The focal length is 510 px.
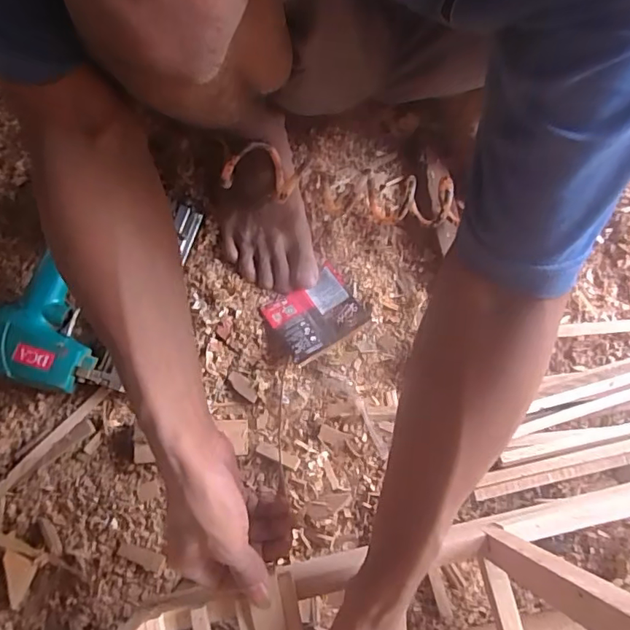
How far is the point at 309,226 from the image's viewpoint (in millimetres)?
571

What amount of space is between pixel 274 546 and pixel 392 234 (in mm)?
353

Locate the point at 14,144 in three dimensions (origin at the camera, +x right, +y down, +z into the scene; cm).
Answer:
(-35.3, -20.1, 60.0)

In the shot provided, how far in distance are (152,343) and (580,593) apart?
0.957 ft

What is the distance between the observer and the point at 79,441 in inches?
20.44

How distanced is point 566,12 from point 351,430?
1.336ft

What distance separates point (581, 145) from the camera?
8.94 inches

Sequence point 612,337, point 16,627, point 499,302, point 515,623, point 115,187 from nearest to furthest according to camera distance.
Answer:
point 499,302
point 115,187
point 515,623
point 16,627
point 612,337

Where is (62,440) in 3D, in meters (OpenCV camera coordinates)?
(-0.257, 0.127, 0.519)

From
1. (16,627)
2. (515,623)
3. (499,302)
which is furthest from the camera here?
(16,627)

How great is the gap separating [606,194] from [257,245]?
0.37m

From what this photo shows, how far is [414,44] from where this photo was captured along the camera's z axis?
0.43m

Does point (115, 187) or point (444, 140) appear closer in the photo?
point (115, 187)

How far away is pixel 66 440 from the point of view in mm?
519

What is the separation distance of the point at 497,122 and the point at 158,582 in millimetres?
493

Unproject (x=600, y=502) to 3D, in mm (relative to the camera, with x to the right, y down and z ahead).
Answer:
(236, 155, 421)

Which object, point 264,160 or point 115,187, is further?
point 264,160

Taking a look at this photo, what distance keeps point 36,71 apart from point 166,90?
3.43 inches

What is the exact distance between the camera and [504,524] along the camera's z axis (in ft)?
1.39

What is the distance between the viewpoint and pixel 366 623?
0.34m

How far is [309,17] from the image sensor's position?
0.993 ft

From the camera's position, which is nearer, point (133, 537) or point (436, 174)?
point (133, 537)

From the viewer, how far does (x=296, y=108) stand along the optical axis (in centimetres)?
46.1
